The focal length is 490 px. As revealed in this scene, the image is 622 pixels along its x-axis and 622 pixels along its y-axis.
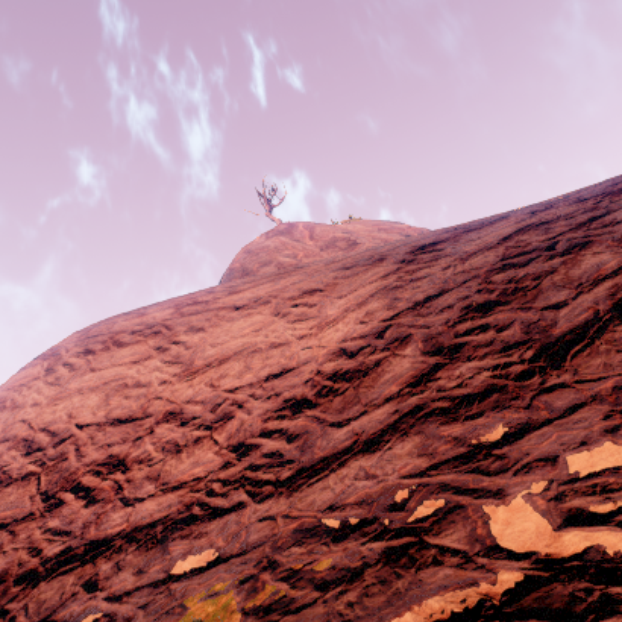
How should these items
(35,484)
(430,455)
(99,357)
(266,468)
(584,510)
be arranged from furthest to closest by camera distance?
(99,357)
(35,484)
(266,468)
(430,455)
(584,510)

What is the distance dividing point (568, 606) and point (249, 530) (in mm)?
3256

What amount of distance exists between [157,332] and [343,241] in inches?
638

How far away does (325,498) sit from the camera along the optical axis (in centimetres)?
465

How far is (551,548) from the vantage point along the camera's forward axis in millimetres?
2603

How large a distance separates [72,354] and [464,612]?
1287cm

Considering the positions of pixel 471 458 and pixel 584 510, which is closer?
pixel 584 510

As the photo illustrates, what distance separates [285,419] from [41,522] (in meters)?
3.50

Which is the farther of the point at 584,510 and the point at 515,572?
the point at 584,510

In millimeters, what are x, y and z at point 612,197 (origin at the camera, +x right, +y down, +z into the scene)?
(5471, -2047, 8267)

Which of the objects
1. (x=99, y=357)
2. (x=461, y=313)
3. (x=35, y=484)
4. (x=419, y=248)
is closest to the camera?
(x=461, y=313)

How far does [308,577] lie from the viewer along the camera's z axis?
351cm

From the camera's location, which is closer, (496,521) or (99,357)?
(496,521)

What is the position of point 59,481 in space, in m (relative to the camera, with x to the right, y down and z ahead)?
(-3.78, 2.60, 7.87)

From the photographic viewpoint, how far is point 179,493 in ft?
20.9

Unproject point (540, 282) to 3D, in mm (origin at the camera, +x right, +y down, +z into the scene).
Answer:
(3227, -392, 6498)

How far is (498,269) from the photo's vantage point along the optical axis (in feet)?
25.2

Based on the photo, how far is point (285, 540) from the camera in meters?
4.23

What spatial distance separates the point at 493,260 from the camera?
8.14m

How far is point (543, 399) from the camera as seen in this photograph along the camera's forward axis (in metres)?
4.28

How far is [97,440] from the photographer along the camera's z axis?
8.76 metres

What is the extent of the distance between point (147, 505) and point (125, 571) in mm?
1250

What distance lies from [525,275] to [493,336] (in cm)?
160
